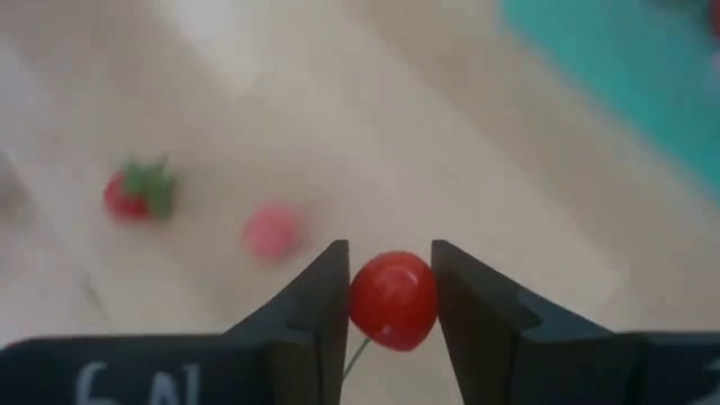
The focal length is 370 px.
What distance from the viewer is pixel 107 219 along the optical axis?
22.5 cm

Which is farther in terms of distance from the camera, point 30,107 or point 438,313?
point 30,107

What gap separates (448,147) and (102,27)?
255mm

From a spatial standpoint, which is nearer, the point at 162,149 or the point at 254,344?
the point at 254,344

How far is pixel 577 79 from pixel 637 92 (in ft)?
0.115

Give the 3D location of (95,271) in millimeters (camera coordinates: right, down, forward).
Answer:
(-161, 41, 219)

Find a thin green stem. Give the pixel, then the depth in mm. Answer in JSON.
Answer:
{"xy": [360, 351], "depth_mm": 198}

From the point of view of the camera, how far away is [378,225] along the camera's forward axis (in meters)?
0.213

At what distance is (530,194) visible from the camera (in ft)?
0.691

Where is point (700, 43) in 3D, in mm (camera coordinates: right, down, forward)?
(208, -99, 222)

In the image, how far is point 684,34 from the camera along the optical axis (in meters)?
0.224

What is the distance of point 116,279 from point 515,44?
287mm

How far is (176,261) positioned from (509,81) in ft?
0.758

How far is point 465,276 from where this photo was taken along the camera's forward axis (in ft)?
0.261

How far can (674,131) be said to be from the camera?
8.34 inches

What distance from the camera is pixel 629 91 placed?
0.719 ft

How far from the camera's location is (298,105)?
0.765ft

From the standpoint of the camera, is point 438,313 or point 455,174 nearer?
point 438,313
